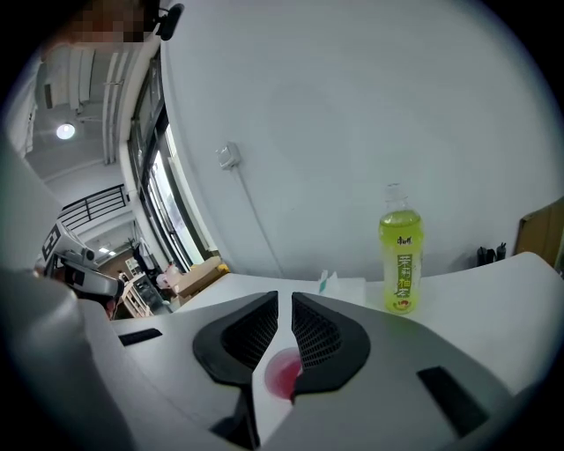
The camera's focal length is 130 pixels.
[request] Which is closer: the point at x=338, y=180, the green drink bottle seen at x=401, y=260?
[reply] the green drink bottle seen at x=401, y=260
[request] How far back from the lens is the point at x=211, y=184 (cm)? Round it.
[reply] 57cm
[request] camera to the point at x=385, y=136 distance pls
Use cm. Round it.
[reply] 25cm
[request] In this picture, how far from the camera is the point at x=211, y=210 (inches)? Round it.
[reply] 25in
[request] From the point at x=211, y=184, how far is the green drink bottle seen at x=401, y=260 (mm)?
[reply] 703mm
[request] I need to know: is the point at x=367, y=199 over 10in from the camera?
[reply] yep
